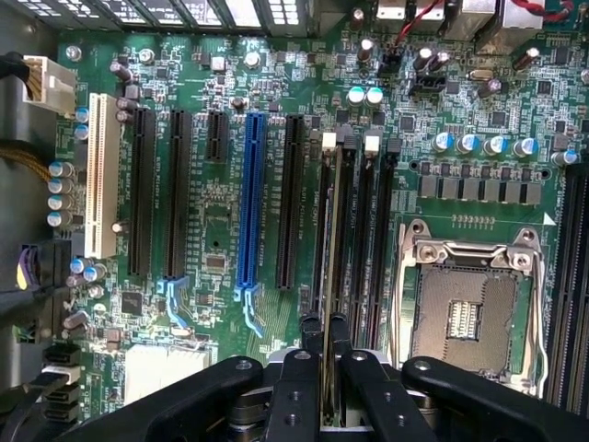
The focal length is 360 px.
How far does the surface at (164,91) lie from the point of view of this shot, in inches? 7.7 in.
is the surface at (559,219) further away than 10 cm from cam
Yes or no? Yes.
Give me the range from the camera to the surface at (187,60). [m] 0.195 m.
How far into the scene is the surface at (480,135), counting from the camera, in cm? 18.5 cm.
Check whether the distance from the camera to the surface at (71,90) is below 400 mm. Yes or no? Yes.
